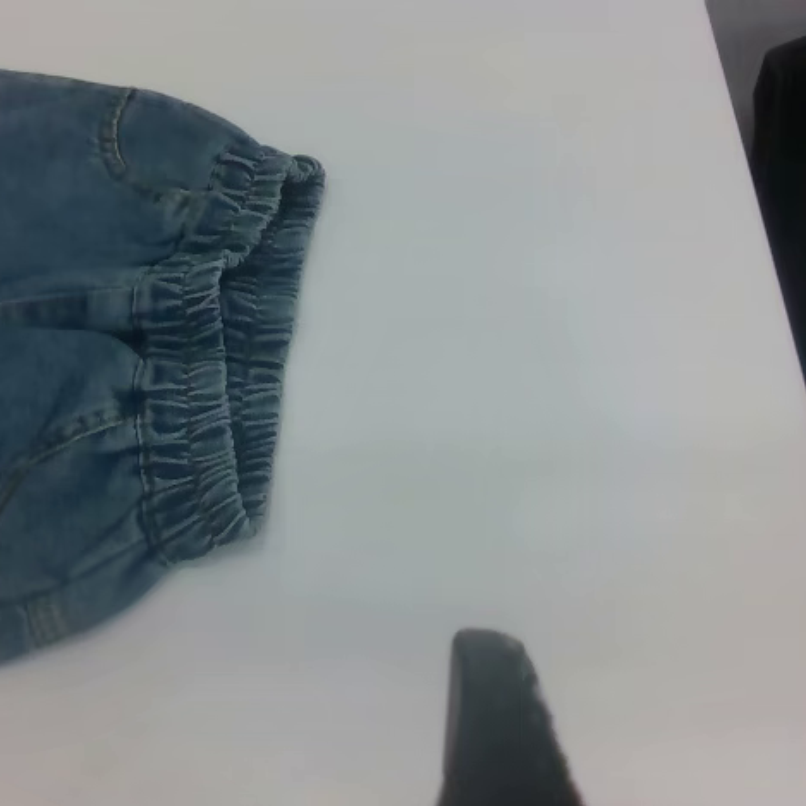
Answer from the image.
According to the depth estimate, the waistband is 19.6 inches from the camera.
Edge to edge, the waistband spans 2.7 inches.
